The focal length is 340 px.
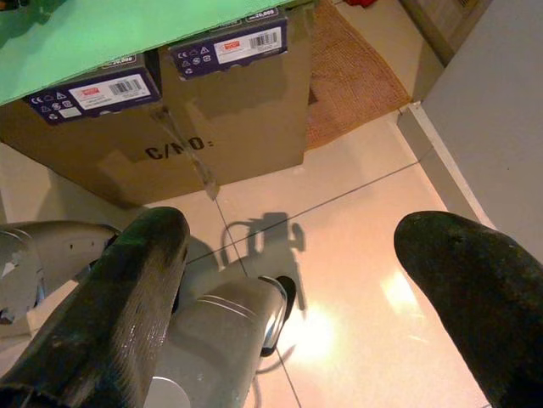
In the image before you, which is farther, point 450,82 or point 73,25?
point 450,82

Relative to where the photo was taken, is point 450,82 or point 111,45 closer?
point 111,45

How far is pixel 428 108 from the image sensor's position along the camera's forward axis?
0.77m

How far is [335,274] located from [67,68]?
0.66 meters

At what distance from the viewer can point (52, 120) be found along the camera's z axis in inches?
14.89

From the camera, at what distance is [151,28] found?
356 millimetres

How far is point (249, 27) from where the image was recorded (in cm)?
35.9

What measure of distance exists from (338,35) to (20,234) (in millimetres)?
899

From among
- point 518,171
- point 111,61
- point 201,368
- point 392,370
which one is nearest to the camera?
point 201,368

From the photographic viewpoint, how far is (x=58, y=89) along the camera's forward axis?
1.139 ft

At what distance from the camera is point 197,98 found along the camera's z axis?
51.8cm

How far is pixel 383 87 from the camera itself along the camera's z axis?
2.967 ft

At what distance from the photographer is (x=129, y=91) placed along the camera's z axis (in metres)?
0.36

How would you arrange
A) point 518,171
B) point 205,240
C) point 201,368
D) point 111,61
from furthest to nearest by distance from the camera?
1. point 205,240
2. point 518,171
3. point 111,61
4. point 201,368

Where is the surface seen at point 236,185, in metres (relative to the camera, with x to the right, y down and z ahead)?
(-0.084, -0.041, 0.877)

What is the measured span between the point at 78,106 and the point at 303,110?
0.39 meters

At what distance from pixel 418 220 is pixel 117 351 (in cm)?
7.6

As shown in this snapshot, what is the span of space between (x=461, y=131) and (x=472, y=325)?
74.9 centimetres

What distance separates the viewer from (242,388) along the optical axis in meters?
0.21

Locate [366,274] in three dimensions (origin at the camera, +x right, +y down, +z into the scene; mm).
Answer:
(227, 171, 795)

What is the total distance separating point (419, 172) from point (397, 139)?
0.10m

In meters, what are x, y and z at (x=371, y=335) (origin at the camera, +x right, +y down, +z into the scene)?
(0.229, 0.298, 0.759)

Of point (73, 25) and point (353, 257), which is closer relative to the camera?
point (73, 25)
